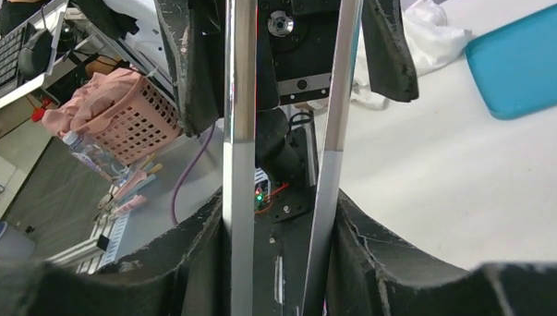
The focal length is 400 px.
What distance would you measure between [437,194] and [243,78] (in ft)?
1.510

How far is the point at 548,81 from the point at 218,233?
0.565 meters

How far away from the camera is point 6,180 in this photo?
4292 millimetres

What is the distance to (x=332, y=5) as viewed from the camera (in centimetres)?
22.5

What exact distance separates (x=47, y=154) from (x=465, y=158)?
15.972 ft

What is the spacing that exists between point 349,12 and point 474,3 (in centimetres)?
72.3

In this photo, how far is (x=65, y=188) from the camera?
3516 millimetres

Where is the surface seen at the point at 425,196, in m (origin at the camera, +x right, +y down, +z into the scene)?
(0.190, 0.049, 0.515)

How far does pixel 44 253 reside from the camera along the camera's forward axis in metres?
2.939

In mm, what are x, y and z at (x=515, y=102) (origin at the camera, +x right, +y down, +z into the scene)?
(315, -74, 521)

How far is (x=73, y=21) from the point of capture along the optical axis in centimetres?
80.1

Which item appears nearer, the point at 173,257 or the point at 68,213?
the point at 173,257

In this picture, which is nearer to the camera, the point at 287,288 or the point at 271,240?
the point at 287,288

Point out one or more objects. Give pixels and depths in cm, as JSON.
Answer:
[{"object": "tweezers", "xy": [239, 106], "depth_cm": 10.3}]

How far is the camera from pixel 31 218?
11.566 feet

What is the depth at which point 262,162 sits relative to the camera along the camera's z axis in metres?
0.634

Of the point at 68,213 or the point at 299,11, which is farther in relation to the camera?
the point at 68,213

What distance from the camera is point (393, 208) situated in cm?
53.1
